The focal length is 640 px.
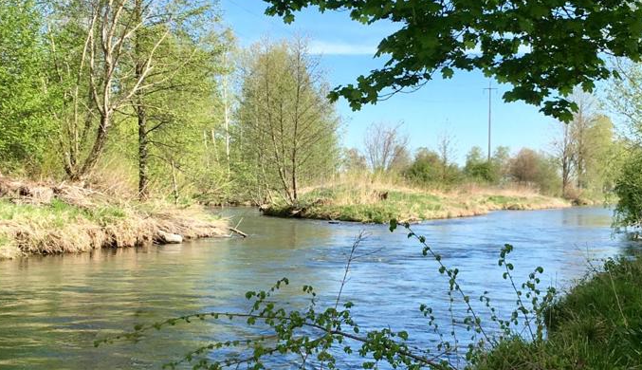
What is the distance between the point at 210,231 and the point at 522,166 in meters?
47.8

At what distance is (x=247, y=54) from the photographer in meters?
43.0

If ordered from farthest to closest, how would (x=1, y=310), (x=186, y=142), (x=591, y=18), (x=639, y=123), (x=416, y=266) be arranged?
(x=186, y=142), (x=416, y=266), (x=639, y=123), (x=1, y=310), (x=591, y=18)

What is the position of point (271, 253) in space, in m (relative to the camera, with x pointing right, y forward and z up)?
(-1.23, 16.02, -1.73)

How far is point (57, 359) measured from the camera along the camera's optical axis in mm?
6185

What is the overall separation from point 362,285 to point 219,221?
38.4ft

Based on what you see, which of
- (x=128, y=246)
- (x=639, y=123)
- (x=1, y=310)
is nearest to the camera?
(x=1, y=310)

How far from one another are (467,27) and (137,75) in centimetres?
2131

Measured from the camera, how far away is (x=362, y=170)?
119ft

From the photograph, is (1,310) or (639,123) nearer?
(1,310)

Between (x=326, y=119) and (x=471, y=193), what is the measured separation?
13.6m

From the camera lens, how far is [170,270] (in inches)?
506

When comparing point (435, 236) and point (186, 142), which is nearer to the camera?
point (435, 236)

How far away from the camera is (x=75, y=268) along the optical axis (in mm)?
12951

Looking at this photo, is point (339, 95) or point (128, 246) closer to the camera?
point (339, 95)

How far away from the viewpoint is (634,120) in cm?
1140

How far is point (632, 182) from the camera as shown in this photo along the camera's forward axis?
1615 centimetres

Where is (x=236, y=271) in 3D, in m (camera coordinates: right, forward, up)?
(-1.67, 12.71, -1.73)

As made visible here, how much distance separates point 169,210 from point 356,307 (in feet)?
43.8

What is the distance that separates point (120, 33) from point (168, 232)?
871 cm

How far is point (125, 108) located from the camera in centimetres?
2672

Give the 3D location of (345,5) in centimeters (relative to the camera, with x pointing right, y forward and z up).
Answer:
(21, 547, 152)

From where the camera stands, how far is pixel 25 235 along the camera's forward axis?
15.0 meters
